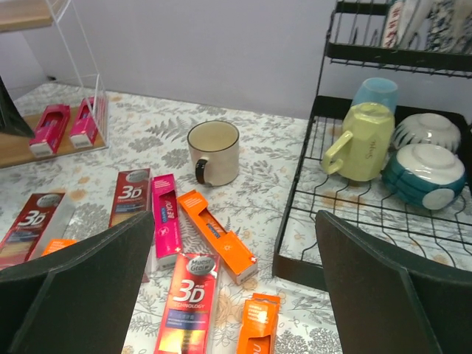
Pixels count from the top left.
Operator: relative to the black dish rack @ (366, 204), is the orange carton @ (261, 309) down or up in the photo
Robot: down
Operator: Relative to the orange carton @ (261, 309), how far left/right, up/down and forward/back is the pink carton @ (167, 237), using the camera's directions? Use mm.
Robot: left: 127 millimetres, up: 72 millimetres and forward: 68 millimetres
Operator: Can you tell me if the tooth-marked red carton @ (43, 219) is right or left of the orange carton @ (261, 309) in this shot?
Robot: left
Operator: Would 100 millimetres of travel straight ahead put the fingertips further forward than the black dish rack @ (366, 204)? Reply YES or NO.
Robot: NO
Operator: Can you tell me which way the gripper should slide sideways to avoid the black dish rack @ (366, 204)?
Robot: left
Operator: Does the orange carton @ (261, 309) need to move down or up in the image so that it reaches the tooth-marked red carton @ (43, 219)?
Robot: up
